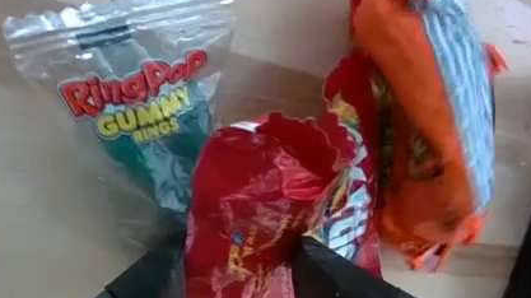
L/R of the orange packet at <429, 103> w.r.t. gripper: Right
